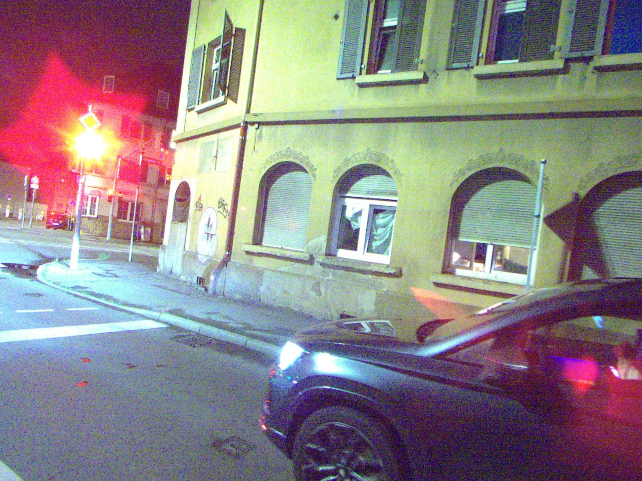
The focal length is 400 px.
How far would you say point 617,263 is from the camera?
236 inches

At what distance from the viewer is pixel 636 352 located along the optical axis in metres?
2.61

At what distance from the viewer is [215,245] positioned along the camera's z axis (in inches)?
375

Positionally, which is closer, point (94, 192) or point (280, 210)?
point (280, 210)

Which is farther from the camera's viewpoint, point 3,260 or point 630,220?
point 3,260

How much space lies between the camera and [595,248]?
6.15 metres

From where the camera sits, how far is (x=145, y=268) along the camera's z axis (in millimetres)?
13229

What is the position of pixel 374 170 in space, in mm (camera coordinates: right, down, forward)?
(1026, -1303, 7724)

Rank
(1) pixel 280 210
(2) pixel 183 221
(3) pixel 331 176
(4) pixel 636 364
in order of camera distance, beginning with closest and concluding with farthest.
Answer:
(4) pixel 636 364
(3) pixel 331 176
(1) pixel 280 210
(2) pixel 183 221

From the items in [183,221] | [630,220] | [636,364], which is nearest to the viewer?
[636,364]

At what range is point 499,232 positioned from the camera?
6.71 m

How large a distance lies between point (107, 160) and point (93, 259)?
60.3ft

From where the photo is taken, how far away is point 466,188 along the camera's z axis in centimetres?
698

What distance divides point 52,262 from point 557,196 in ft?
42.2

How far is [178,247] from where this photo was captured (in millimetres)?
11104

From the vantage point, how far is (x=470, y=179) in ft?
22.5

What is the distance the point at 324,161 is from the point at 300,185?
31.6 inches

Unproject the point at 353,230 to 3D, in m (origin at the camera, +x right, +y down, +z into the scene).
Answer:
(0.79, -0.23, 9.77)

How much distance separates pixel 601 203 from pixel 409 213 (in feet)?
9.36

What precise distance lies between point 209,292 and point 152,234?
2537cm

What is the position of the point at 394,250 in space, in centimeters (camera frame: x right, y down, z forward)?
(132, 18, 724)

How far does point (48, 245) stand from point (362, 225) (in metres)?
15.9
